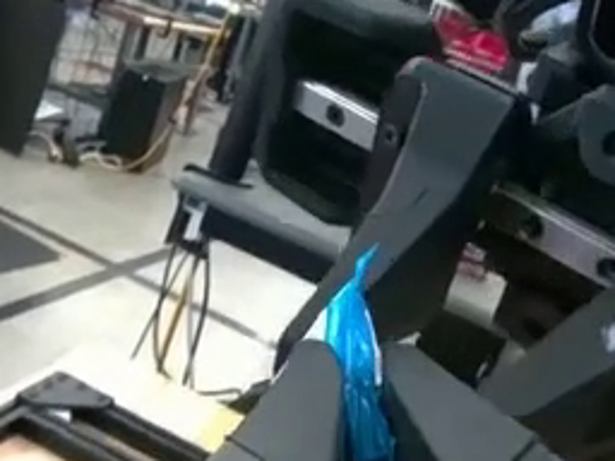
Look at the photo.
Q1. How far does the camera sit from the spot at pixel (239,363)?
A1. It's 272.5 centimeters away.

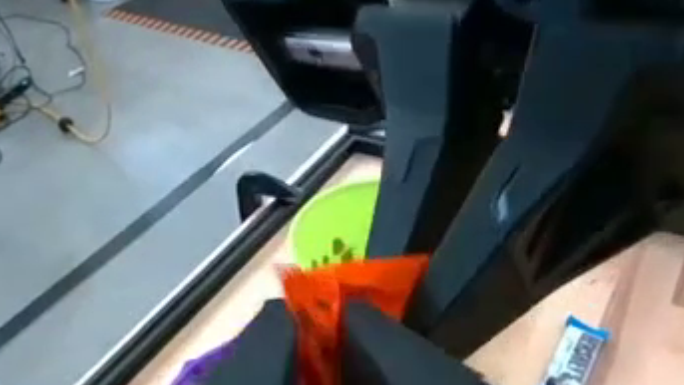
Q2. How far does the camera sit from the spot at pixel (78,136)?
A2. It's 259.7 centimeters away.

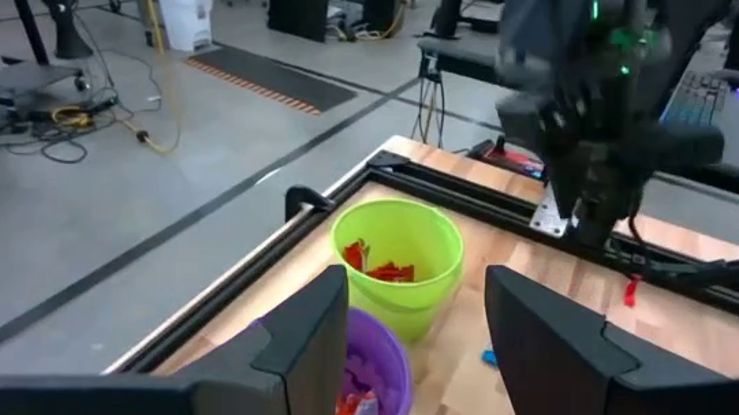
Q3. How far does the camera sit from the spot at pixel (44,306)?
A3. It's 156.6 centimeters away.

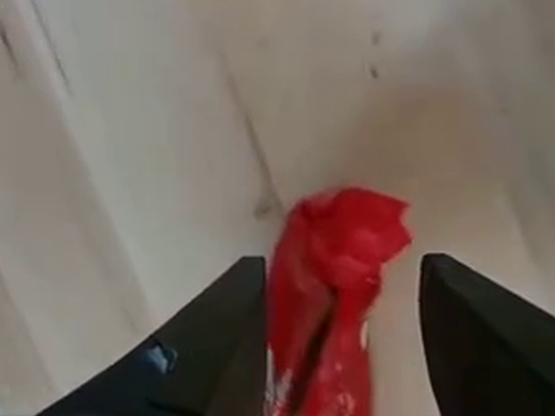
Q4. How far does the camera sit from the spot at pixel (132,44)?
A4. It's 14.0 centimeters away.

